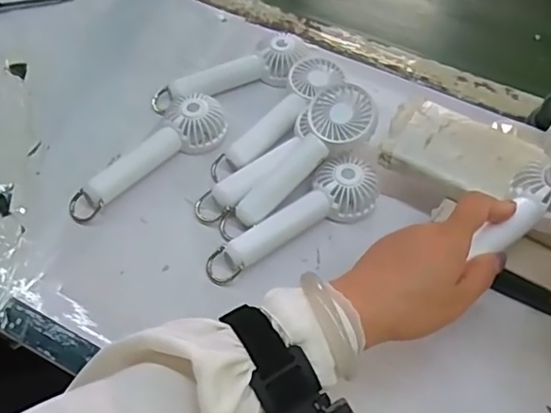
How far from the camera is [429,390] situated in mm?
401

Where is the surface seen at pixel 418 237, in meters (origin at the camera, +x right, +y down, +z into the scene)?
(0.094, 0.020, 0.366)

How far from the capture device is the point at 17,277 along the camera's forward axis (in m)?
0.44

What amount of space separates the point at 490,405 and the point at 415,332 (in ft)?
0.34

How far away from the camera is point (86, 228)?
467 millimetres

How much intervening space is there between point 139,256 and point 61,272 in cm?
6.2

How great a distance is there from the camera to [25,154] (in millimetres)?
513

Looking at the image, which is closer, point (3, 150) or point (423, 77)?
point (3, 150)

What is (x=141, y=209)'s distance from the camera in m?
0.48

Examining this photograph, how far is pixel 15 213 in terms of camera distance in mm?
478

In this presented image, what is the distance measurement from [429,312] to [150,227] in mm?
244

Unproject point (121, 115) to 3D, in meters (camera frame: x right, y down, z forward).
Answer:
(-0.151, -0.089, 0.544)

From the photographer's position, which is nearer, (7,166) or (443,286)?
(443,286)

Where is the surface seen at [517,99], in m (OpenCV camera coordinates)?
(0.246, -0.109, 0.563)

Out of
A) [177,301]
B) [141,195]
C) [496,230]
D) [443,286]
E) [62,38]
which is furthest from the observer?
[62,38]

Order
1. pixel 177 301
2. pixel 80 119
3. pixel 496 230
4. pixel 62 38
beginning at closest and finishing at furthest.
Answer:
pixel 496 230, pixel 177 301, pixel 80 119, pixel 62 38

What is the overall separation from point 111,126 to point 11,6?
23.7 centimetres

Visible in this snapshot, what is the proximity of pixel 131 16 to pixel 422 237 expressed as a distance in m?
0.43

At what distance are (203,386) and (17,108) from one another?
38.8cm

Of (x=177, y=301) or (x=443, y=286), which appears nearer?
(x=443, y=286)

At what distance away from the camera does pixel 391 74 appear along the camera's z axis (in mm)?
581

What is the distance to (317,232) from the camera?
466mm

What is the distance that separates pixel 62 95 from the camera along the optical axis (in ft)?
1.82
